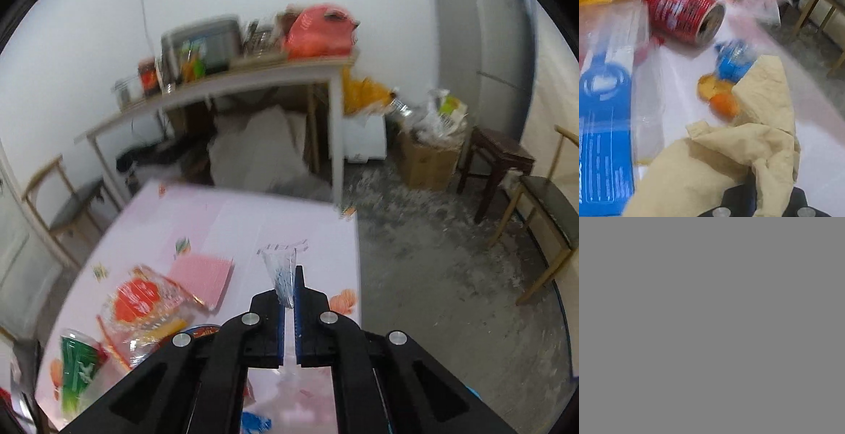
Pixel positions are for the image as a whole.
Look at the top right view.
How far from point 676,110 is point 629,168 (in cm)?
9.5

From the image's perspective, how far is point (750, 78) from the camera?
124mm

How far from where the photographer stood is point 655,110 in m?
0.223

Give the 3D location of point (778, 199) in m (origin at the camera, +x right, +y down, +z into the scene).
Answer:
(0.024, 0.035, 0.081)

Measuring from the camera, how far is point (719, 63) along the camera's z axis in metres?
0.246

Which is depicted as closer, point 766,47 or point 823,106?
point 823,106

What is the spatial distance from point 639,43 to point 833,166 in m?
0.250

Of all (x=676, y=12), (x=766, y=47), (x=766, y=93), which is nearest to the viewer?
(x=766, y=93)

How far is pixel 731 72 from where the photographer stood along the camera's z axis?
241mm

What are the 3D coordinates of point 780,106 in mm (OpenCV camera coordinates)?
(35, -1, 112)

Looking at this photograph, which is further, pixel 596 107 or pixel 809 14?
pixel 809 14

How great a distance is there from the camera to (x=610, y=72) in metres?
0.193

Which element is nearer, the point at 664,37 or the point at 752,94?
the point at 752,94

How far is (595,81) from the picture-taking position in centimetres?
18.2

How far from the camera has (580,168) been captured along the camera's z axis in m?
0.134

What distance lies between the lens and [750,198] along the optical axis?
3.43 inches

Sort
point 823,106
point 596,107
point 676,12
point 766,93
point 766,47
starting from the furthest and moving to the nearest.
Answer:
point 766,47
point 823,106
point 676,12
point 596,107
point 766,93

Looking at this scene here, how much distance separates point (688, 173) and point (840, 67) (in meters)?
1.517

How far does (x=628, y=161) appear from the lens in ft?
0.486

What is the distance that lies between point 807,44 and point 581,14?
1.464 metres

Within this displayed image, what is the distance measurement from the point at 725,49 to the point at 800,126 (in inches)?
4.99

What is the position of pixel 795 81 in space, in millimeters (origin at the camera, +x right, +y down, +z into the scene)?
(119, -39, 308)

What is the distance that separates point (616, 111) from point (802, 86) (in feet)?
0.817
